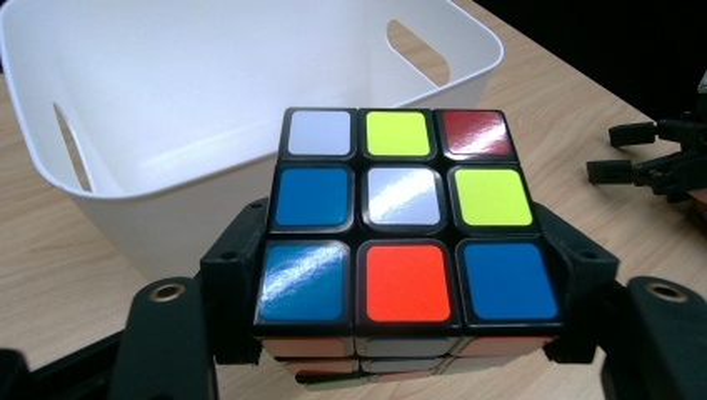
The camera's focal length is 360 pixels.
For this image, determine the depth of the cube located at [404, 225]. 79 mm.
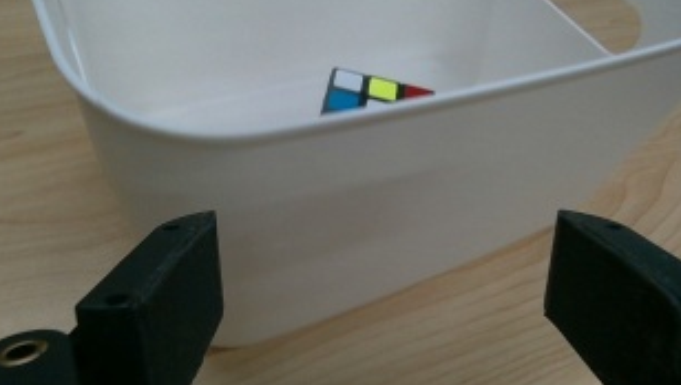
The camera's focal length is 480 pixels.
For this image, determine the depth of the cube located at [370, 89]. 248 mm.
